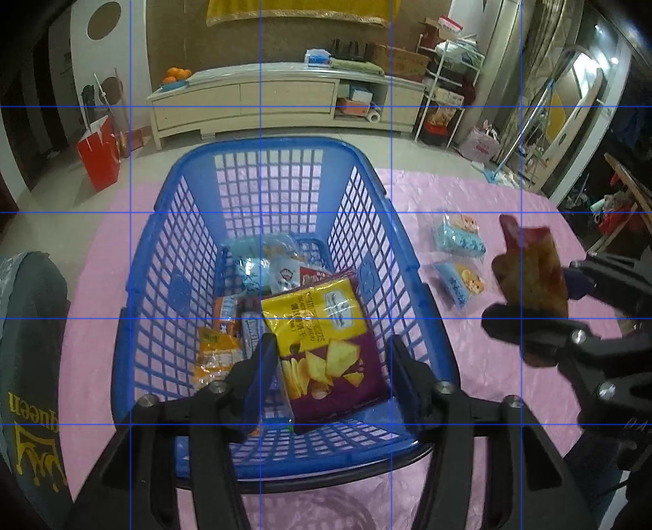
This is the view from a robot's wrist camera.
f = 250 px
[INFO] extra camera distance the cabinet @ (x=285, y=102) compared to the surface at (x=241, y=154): 91.2 cm
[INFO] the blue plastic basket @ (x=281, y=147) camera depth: 20.4 cm
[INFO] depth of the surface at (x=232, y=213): 25.0 cm
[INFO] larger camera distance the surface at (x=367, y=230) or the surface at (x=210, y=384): The surface at (x=367, y=230)
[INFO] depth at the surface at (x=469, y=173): 133.1 cm
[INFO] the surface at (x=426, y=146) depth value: 142.4 cm
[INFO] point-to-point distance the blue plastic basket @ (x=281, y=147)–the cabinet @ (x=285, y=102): 123.4 cm
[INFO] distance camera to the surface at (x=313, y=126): 132.1 cm
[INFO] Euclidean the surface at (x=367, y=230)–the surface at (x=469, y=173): 155.1 cm
